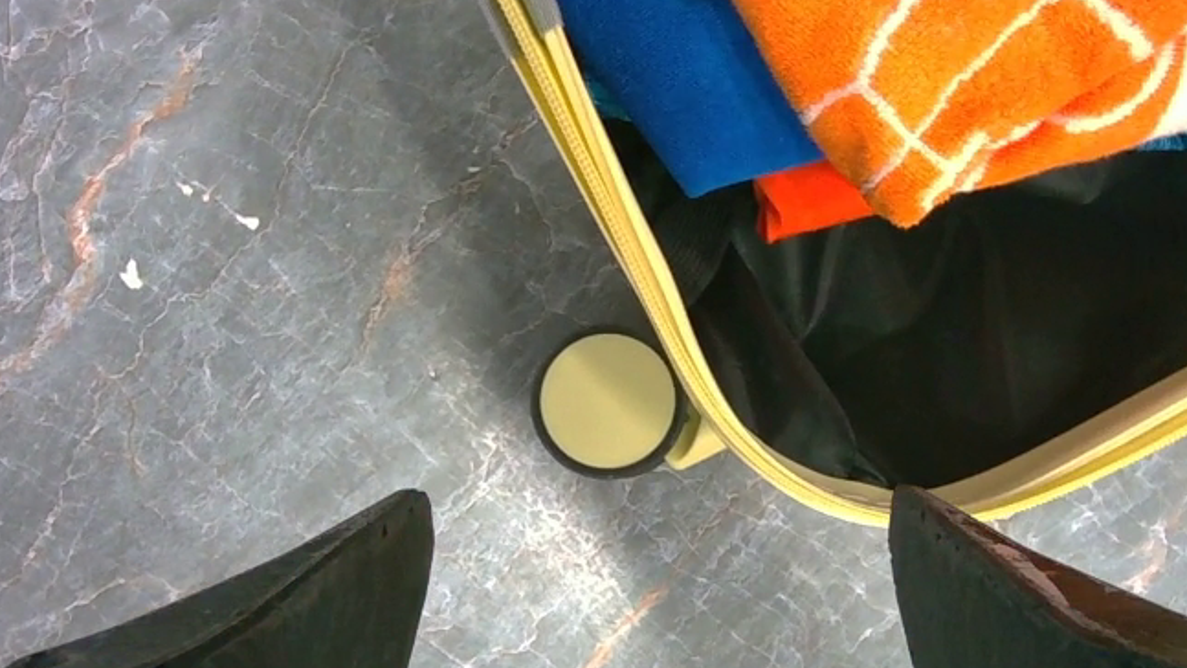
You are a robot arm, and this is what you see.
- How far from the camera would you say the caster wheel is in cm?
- About 27.2 cm
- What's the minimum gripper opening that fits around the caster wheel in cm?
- About 4.8 cm
